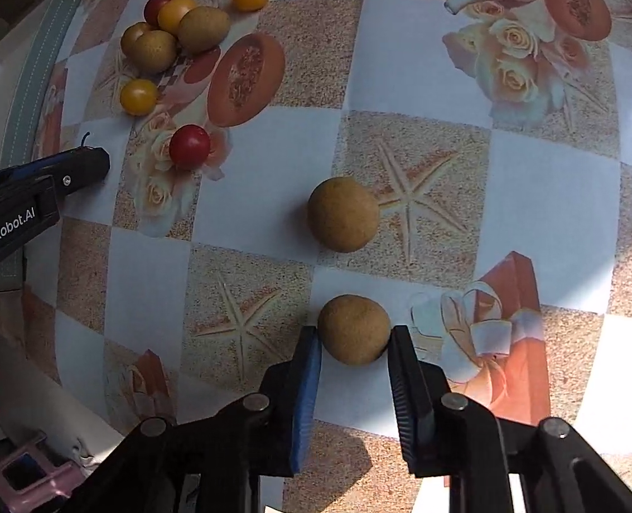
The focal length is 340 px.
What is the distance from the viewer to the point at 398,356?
9.9 centimetres

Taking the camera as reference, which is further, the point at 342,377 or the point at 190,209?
the point at 190,209

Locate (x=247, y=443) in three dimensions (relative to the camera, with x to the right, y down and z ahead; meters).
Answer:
(-0.015, 0.040, 0.065)

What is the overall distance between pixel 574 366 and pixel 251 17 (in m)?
0.228

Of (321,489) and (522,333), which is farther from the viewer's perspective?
(321,489)

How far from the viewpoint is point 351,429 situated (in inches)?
5.25

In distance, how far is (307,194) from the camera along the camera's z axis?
140mm

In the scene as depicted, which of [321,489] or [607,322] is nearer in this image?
[607,322]

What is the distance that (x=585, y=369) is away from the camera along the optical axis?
4.11 inches

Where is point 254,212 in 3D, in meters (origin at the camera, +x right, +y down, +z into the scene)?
(-0.027, -0.019, 0.147)

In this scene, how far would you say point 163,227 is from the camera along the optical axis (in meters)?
0.162

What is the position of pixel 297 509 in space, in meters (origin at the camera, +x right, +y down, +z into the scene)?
(-0.013, 0.128, 0.140)

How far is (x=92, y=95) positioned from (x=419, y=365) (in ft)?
0.845

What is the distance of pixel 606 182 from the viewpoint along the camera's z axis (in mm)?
102

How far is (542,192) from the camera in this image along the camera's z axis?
0.366ft

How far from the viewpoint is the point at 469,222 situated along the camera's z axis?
12.1 cm

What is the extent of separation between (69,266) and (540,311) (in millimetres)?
268

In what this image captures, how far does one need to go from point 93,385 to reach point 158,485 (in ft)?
0.593

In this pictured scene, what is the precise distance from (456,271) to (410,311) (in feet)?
0.077

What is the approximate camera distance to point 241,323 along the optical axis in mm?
149

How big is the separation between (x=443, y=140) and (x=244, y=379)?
13.4cm
